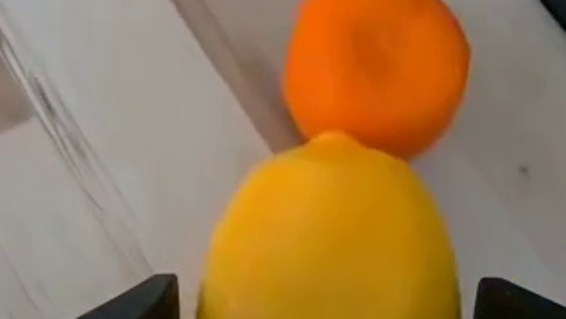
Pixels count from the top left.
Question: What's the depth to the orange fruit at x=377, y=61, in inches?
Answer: 4.8 in

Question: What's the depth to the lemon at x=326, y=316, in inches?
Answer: 3.6 in

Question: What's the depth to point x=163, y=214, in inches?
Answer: 5.3 in

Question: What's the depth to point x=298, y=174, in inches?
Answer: 3.9 in

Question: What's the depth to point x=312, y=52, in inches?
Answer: 4.9 in

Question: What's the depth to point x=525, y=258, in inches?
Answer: 5.6 in

